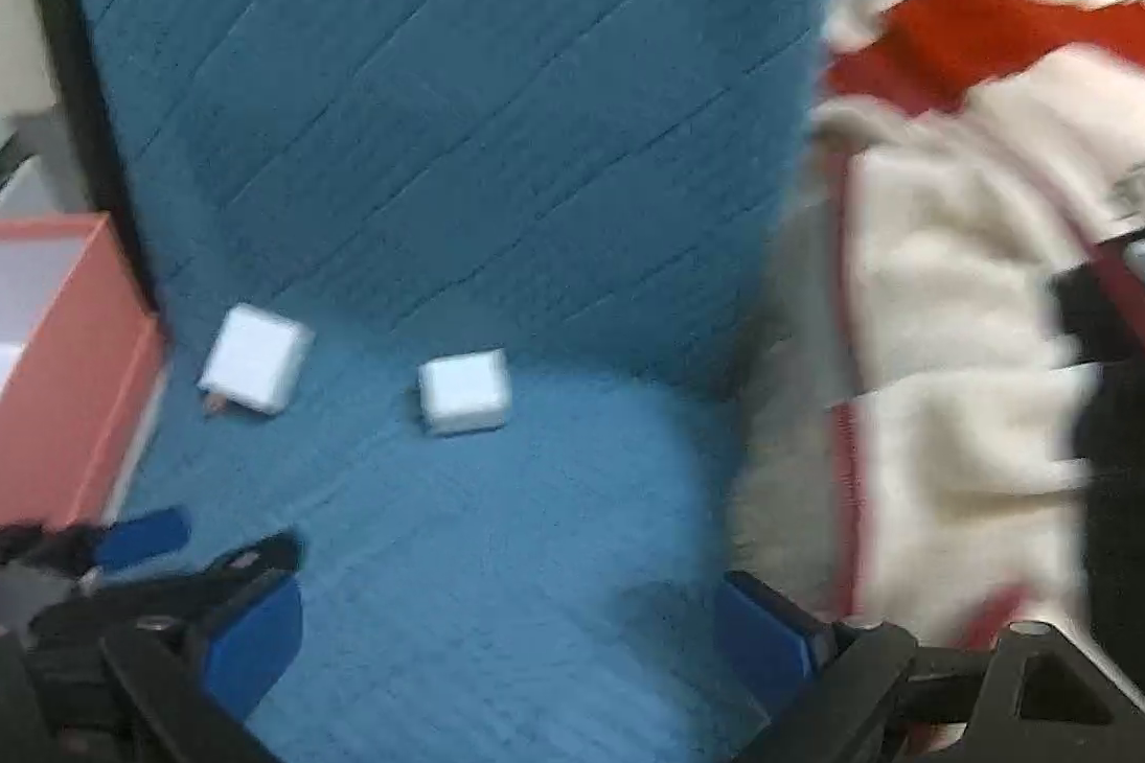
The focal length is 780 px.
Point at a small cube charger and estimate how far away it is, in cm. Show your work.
Pixel: (464, 393)
Opposite edges: (419, 400), (512, 387)
Size in the image = √((512 − 419)² + (400 − 387)²) = 94 px
Actual size ≈ 5.2 cm
Distance from the camera = focal length × actual size ÷ size in the image = 780 × 5.2 ÷ 94 = 43.1 cm
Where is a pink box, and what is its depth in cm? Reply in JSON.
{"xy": [56, 337], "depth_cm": 35.9}
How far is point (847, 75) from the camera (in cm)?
35.4
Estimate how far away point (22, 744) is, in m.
0.059
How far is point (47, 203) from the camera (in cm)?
86.4
